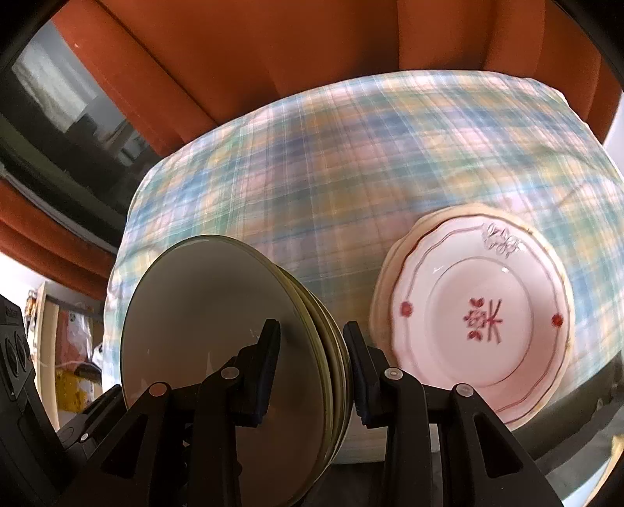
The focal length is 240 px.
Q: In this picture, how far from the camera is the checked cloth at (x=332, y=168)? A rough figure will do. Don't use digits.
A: thirty centimetres
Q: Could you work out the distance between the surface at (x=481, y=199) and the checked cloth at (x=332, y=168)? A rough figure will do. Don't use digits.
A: twenty centimetres
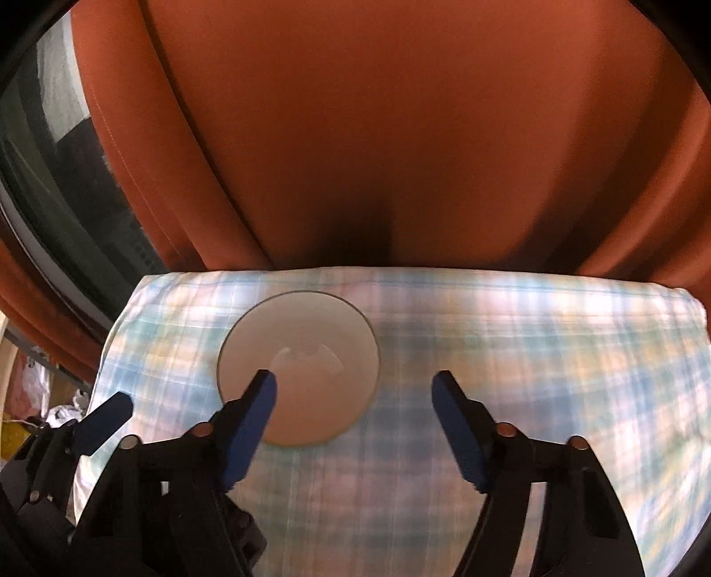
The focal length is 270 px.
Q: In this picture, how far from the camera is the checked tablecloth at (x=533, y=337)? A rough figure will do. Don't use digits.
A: twenty-five centimetres
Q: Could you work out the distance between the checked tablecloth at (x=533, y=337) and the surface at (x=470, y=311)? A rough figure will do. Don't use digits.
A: eight centimetres
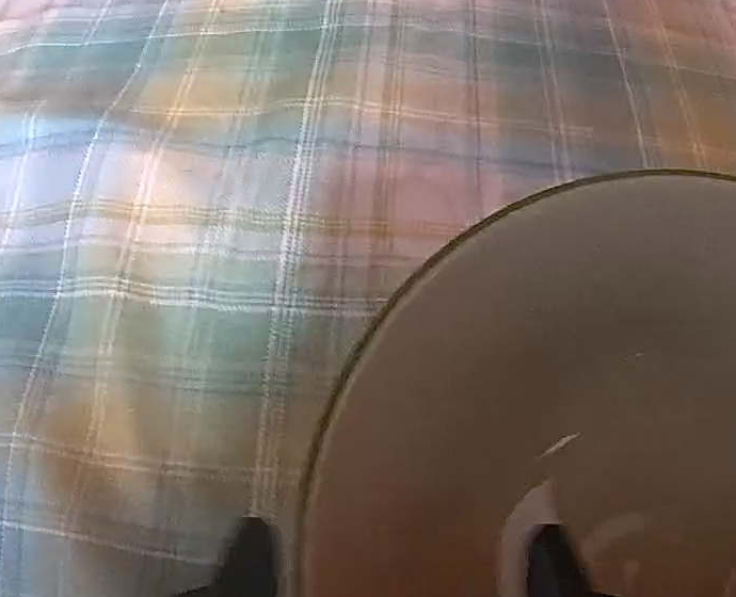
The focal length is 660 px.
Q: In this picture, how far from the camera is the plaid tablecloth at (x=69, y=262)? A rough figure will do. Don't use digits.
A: nineteen centimetres
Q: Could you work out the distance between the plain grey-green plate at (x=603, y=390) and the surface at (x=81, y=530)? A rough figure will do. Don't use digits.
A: fourteen centimetres
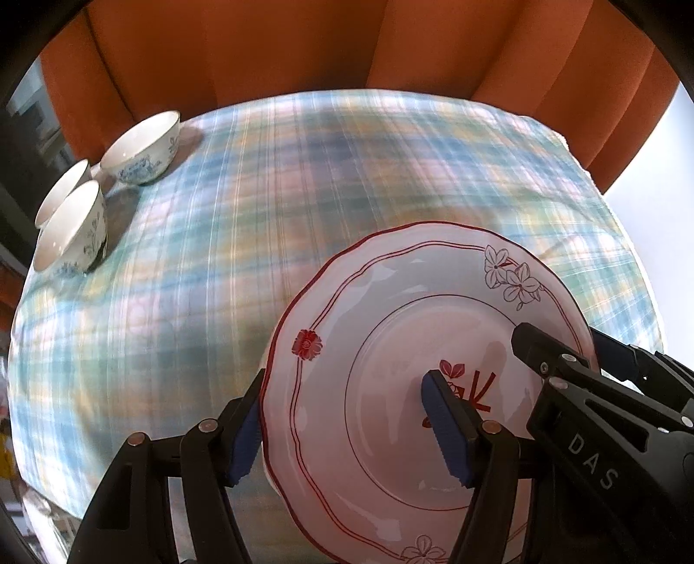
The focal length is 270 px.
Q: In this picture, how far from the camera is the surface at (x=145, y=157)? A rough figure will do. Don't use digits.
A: twenty centimetres
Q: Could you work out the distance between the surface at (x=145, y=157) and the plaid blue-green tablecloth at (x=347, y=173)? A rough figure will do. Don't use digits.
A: twenty-four centimetres
